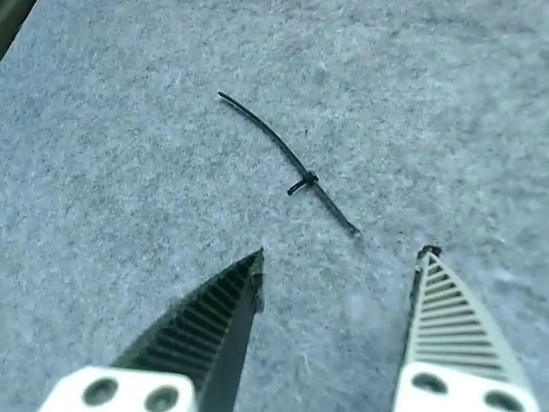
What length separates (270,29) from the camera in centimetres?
20.6

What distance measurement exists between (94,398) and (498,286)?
0.118m

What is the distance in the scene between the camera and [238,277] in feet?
0.392

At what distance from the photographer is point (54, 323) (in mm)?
202

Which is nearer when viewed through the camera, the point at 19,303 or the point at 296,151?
the point at 296,151

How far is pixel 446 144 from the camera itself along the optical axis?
147 mm

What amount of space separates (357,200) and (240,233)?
5.3 centimetres

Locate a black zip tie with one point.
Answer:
(310, 178)

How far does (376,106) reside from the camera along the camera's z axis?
165 millimetres

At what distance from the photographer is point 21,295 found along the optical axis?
22.2cm

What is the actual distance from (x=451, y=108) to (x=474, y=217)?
0.045 m

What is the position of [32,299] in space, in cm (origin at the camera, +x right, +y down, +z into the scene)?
(-13.5, 5.3, 21.7)

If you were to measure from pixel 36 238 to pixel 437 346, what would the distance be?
0.231 meters

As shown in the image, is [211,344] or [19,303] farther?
[19,303]

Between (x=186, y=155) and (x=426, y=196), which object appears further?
(x=186, y=155)

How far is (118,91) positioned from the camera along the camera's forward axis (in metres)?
0.246

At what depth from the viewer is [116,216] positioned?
0.209 metres

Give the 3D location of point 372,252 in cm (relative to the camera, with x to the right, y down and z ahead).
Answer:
(3.7, 1.8, 14.5)
